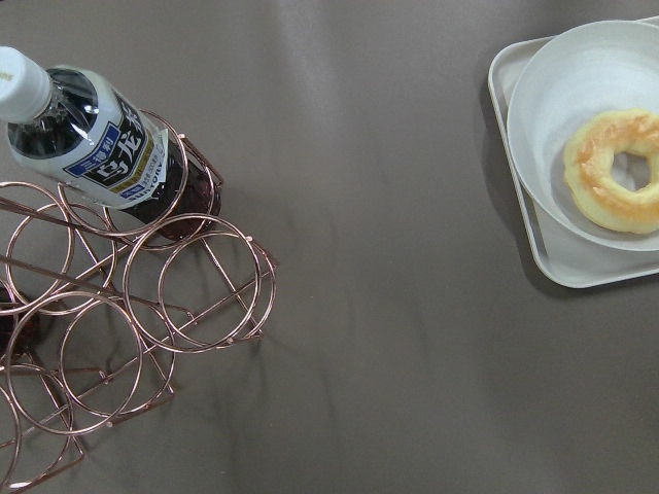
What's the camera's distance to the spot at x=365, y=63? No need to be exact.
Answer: The depth is 17 inches.
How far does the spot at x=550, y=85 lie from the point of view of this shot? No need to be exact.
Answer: Maybe 16 inches.
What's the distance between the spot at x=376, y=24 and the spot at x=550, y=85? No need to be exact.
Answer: Approximately 7 inches.
